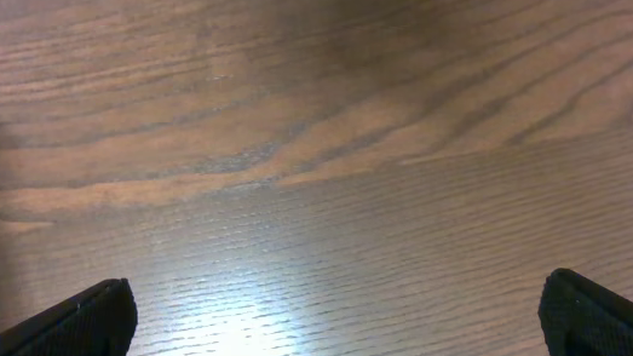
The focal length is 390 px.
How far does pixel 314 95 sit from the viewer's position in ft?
0.776

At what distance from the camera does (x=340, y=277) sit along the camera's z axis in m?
0.240

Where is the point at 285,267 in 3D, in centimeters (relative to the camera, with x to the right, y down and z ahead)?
(-1.9, 5.4, 24.1)

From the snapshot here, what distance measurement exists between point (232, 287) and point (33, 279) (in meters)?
0.123

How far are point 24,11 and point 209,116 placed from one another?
0.429ft

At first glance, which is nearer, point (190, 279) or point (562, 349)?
point (562, 349)

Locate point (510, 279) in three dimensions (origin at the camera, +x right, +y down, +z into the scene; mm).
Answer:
(118, 61, 238)

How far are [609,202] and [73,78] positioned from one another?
33.6 centimetres

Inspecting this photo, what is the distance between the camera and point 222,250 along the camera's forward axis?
241 millimetres

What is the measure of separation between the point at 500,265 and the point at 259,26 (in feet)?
0.678

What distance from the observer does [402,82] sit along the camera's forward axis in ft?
0.771

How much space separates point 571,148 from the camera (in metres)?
0.234

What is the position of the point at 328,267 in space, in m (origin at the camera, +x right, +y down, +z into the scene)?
(0.007, 0.054, 0.240)

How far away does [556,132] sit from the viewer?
23.4cm

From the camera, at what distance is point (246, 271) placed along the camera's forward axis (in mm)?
241

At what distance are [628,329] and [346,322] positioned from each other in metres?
0.190

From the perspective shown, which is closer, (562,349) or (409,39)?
(562,349)

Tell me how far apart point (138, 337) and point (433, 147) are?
214 mm

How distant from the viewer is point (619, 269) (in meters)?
0.236

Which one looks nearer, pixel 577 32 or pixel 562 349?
pixel 562 349

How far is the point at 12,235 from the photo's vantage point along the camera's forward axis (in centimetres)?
24.3
